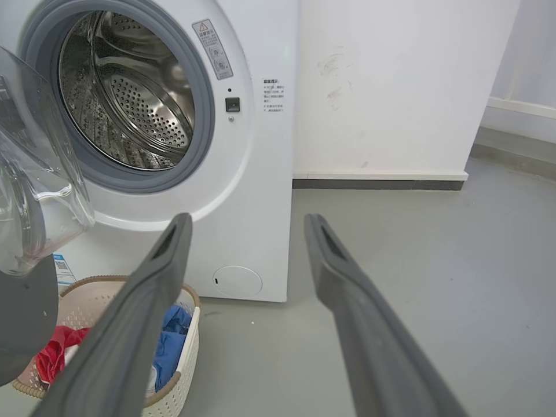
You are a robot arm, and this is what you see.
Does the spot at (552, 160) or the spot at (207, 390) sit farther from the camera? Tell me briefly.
That's the spot at (552, 160).
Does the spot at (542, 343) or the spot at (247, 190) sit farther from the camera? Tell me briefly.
That's the spot at (542, 343).
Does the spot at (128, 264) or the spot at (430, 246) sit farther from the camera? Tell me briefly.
That's the spot at (430, 246).
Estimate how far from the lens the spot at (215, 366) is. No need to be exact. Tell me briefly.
I'd estimate 58 cm.
